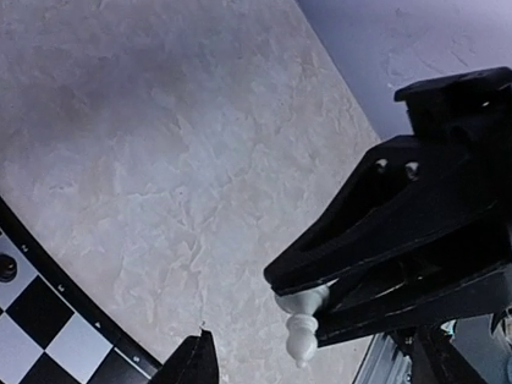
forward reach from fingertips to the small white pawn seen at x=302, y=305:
35mm
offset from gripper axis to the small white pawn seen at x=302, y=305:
left 3mm, then down 21mm
